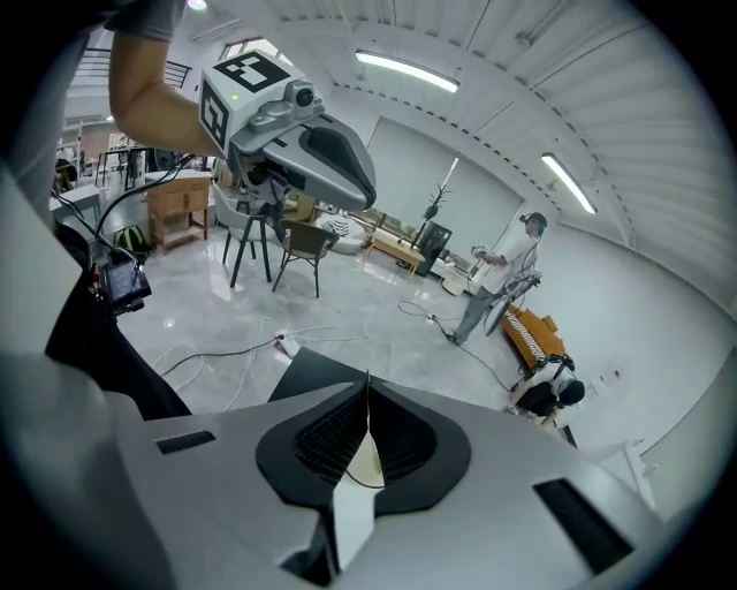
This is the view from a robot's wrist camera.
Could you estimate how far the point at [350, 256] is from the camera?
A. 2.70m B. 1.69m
A
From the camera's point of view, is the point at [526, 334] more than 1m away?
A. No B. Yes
B
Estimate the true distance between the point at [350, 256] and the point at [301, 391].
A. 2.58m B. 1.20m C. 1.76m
A
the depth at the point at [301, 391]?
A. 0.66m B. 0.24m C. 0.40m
B
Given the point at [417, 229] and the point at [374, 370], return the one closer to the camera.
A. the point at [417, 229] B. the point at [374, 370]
B
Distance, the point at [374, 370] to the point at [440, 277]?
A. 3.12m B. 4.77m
A
